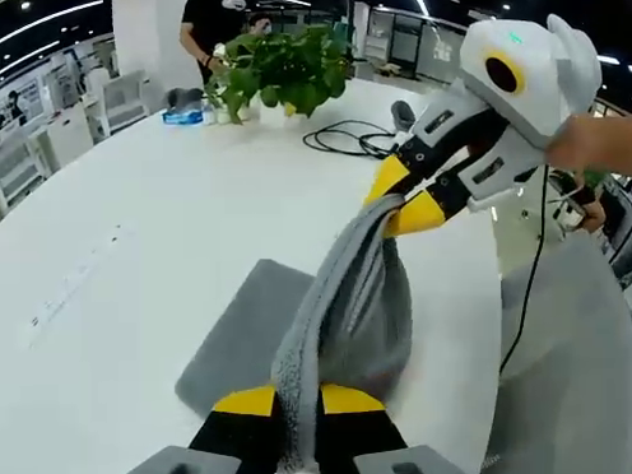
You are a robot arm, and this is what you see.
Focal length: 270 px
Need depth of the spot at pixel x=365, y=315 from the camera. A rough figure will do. 14 cm
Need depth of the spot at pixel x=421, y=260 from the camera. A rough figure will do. 37 cm
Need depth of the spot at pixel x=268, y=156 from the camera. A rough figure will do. 58 cm
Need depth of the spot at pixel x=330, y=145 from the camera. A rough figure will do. 64 cm
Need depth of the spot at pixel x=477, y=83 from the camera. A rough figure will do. 14 cm
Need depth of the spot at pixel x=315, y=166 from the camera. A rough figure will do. 55 cm
